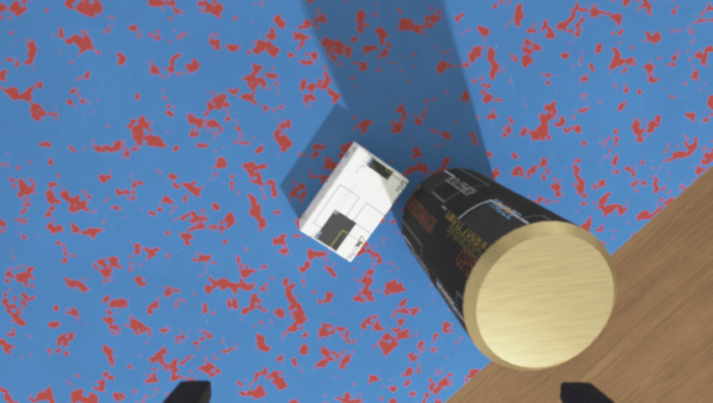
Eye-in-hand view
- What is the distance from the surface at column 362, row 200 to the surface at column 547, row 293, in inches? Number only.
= 5
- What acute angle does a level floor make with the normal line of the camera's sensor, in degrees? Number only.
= 74
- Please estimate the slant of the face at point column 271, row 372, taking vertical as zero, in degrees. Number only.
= 90
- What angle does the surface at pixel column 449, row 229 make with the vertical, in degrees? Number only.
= 0
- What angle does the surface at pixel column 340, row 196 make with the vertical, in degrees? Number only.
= 90
